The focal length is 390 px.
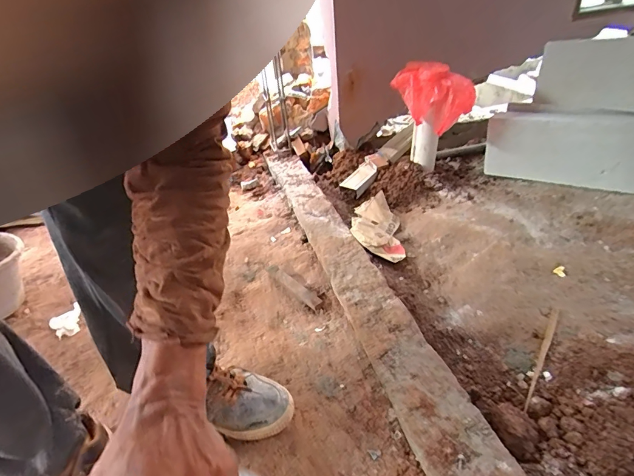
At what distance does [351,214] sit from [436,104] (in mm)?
425

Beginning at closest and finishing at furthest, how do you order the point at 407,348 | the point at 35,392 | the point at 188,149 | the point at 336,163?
the point at 188,149 → the point at 35,392 → the point at 407,348 → the point at 336,163

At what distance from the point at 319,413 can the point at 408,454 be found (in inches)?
6.34

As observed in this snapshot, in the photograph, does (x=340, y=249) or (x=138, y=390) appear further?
(x=340, y=249)

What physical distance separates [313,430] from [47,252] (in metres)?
1.045

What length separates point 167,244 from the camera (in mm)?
326

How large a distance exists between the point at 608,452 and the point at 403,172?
982mm

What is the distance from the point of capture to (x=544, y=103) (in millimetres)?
1305

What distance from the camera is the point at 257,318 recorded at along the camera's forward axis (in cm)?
90.3

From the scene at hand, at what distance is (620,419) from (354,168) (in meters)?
1.074

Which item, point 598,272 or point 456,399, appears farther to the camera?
point 598,272

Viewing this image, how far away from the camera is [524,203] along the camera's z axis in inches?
47.26

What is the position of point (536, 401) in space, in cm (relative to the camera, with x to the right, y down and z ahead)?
(38.8, 28.9, 68.3)

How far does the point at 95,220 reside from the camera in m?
0.477

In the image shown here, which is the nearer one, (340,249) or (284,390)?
(284,390)

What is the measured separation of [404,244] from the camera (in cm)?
111.6

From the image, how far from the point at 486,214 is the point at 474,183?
0.906ft

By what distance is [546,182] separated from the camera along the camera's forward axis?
1.260m

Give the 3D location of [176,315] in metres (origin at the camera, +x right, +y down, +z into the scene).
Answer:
(-0.111, 0.061, 0.306)

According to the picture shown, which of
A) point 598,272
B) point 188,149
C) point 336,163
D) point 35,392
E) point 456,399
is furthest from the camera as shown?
point 336,163

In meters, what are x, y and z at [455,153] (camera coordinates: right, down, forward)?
(0.564, -0.343, 1.578)

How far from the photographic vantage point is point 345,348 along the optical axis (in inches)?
31.12

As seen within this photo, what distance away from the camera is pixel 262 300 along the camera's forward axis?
966 mm
